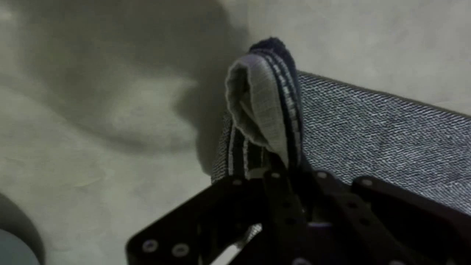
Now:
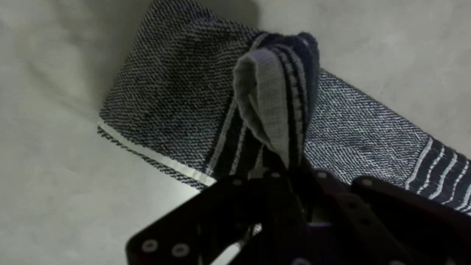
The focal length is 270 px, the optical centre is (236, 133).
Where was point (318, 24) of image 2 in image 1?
[444, 77]
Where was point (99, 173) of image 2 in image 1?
hidden
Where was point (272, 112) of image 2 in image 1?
moved
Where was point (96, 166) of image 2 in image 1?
hidden
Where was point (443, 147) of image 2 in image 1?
out of view
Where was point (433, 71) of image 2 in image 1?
out of view
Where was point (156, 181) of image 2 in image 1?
hidden
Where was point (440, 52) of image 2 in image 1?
out of view
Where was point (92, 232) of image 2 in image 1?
out of view
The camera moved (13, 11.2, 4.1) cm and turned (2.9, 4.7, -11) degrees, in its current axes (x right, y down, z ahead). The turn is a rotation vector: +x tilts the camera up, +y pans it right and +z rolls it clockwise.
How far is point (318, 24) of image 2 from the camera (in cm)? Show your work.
In image 1: (444, 77)
Lens distortion: small
With the camera's turn undone = (444, 77) rotated by (-2.9, -4.7, 11) degrees = (415, 130)
Disparity in y = 130 − 24 = 106 px
Pixels from centre = 130 − 133 = -3 px
Depth = (focal length × move down − pixels from centre × move ahead) ÷ disparity = (270 × 11.2 − (-3) × 4.1) ÷ 106 = (3024 − (-12.3)) ÷ 106 = 3036.3 ÷ 106 = 28.6 cm
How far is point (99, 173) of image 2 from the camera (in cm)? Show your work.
In image 1: hidden, so can't triangulate
Depth ≈ 28.6 cm
